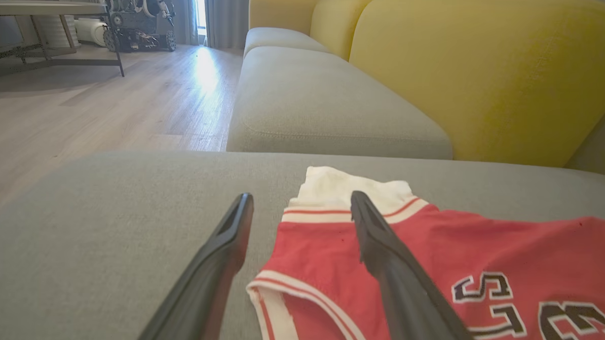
Point column 114, row 67 appears at a camera distance of 197 centimeters.
The distance between the lens and point column 175, row 129 is 121 centimeters.
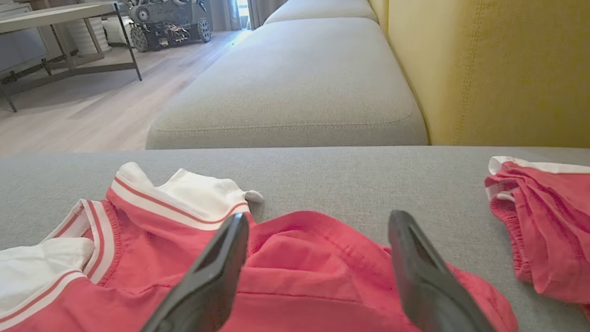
Point column 53, row 146 appears at a camera distance of 155 centimeters.
The distance between the lens and point column 316, row 178 is 39 centimeters.
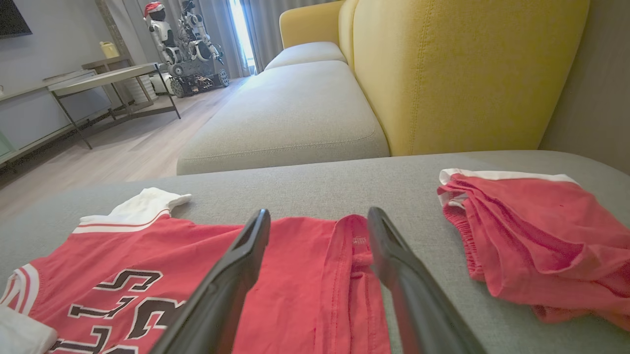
Point column 140, row 81 appears at a camera distance of 269 centimeters.
The distance between the lens and point column 538, row 43 is 39 centimeters.
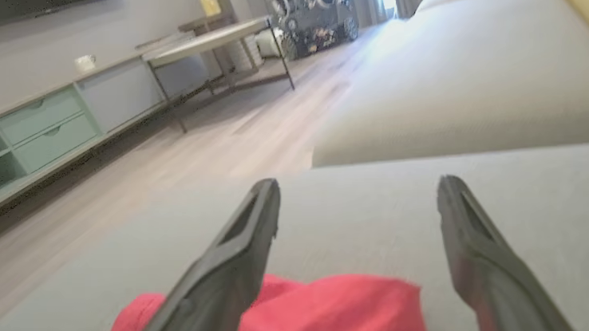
Point column 509, row 142 appears at a camera distance of 55 centimeters.
The distance between the lens and point column 235, row 19 is 337 centimeters.
